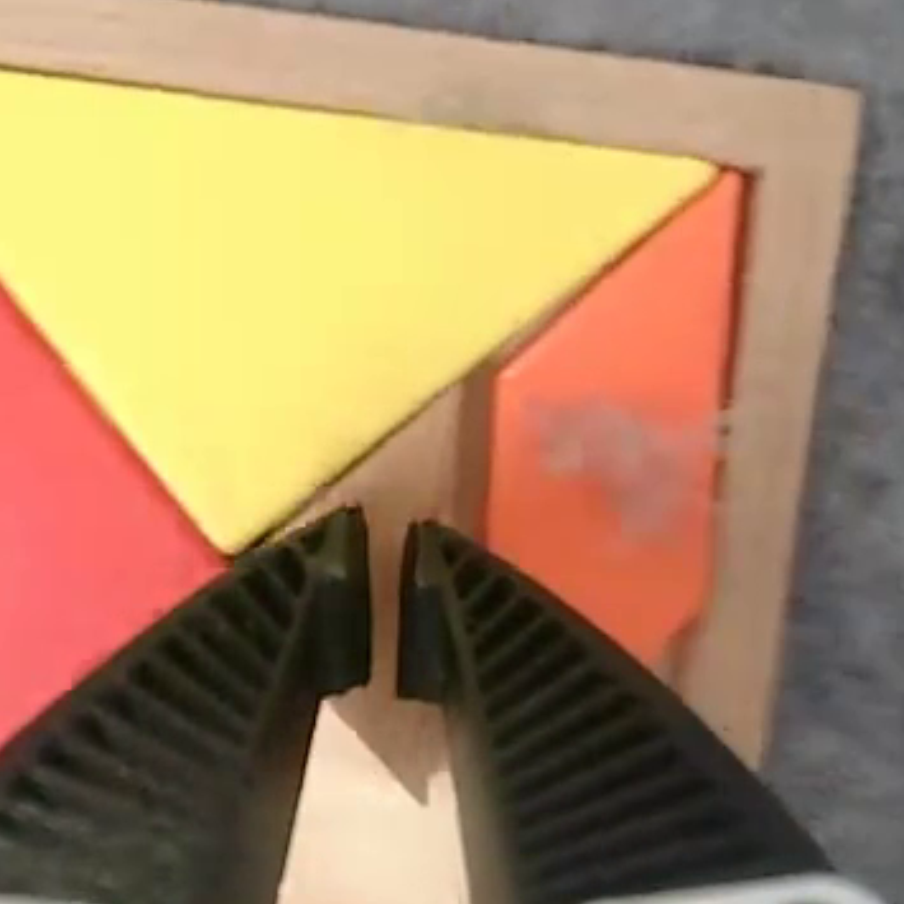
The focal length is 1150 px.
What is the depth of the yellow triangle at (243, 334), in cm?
12.7
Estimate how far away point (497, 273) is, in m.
0.129
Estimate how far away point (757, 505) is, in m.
0.132
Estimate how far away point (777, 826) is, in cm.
8.4
